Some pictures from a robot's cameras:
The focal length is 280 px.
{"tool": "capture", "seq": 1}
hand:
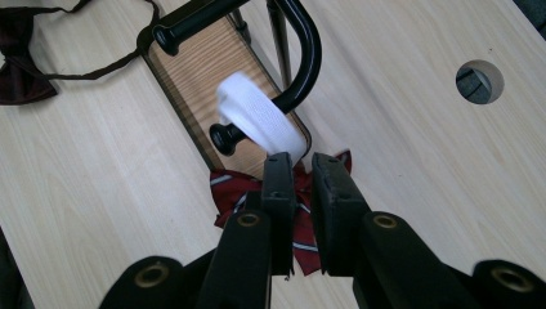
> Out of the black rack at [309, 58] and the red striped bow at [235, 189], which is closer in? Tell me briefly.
The black rack is the nearer one.
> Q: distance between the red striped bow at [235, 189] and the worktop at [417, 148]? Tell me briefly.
About 191 millimetres apart.
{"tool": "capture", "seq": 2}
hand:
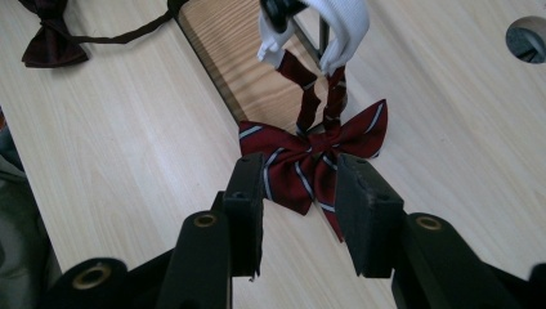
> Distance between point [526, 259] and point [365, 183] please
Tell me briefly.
Roughly 263 millimetres.
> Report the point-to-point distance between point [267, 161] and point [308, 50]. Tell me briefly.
~120 millimetres
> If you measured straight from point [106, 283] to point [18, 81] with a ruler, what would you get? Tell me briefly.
About 383 millimetres apart.
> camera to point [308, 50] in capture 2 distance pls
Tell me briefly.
That's 275 millimetres.
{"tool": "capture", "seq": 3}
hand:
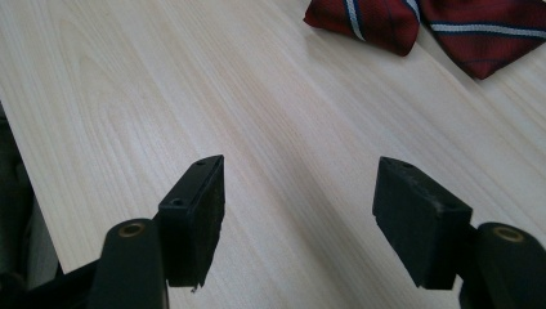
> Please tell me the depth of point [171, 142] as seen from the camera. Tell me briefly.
Estimated at 176 millimetres.
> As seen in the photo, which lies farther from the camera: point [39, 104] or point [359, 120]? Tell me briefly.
Point [39, 104] lies farther out.
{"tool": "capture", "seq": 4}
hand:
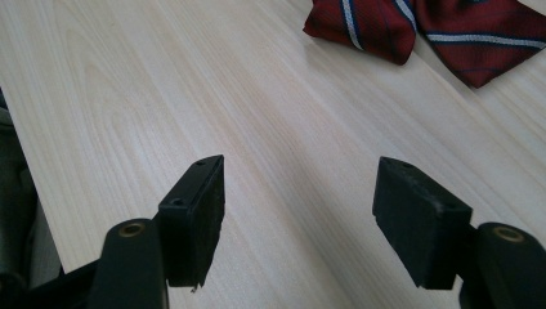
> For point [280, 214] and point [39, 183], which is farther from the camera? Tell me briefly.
My answer is point [39, 183].
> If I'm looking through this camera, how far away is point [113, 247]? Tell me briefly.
63 millimetres or so.
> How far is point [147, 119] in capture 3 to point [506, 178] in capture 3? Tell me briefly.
209 millimetres
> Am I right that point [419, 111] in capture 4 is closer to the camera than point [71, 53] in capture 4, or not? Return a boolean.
True
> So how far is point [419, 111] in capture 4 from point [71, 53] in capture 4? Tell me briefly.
Somewhere around 253 millimetres.
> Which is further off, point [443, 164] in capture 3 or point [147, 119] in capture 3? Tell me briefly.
Point [147, 119] in capture 3 sits farther back.
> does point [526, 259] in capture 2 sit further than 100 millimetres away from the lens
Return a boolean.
True
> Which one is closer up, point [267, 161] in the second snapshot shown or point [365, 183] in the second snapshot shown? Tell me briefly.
Should be point [365, 183] in the second snapshot shown.
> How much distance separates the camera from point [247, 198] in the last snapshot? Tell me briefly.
Maybe 164 millimetres.
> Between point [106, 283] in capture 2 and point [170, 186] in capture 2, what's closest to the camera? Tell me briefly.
point [106, 283] in capture 2
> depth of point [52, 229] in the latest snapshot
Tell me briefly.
178 millimetres from the camera.
